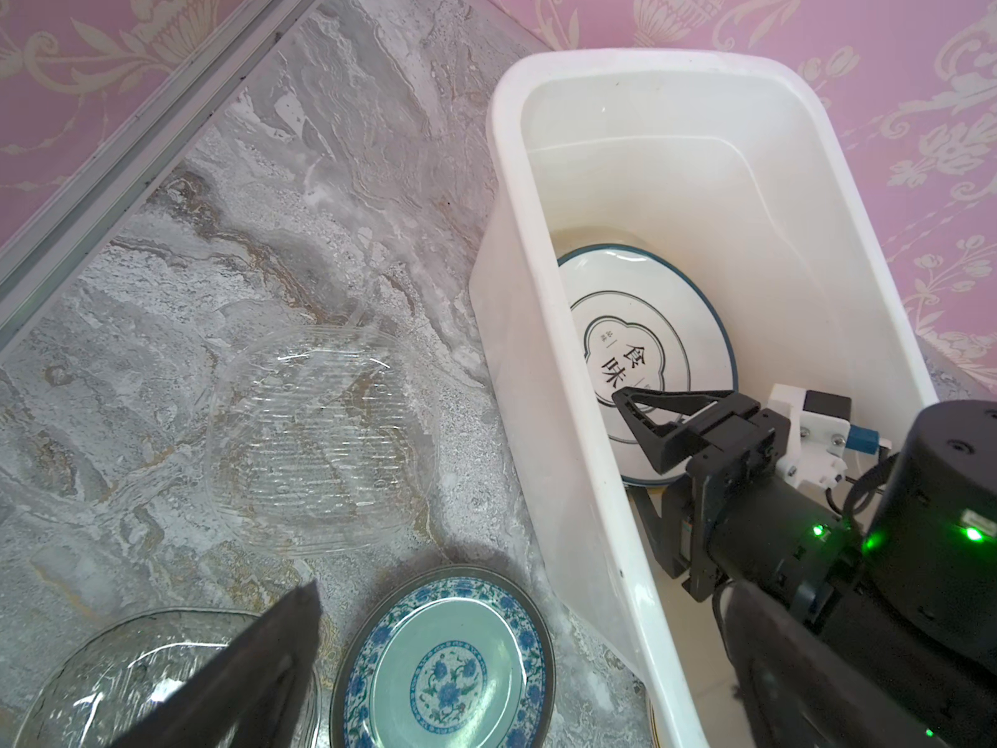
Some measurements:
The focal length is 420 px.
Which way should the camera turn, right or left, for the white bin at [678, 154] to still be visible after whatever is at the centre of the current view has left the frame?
right

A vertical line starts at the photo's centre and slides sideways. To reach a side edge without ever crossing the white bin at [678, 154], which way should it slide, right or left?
left

